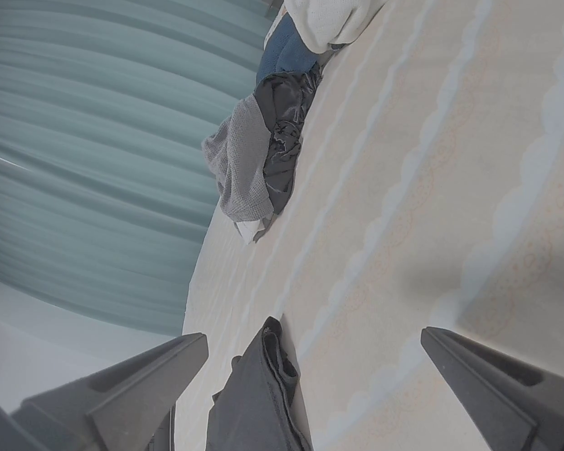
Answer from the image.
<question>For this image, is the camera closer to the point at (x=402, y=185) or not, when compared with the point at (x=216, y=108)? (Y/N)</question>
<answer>Y.</answer>
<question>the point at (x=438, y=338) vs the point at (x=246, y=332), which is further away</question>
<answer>The point at (x=246, y=332).</answer>
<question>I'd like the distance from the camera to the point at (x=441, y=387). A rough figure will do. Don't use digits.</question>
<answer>Eight centimetres.</answer>
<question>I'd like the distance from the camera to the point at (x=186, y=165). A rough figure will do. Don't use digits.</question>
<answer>One hundred fifty-six centimetres.</answer>
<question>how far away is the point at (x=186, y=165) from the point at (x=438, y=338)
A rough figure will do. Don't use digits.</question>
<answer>One hundred seventy-two centimetres.</answer>
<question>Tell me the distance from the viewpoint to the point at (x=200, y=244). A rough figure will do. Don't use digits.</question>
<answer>One hundred ninety-three centimetres.</answer>
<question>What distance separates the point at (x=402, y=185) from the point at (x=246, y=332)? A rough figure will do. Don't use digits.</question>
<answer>Thirty-one centimetres.</answer>
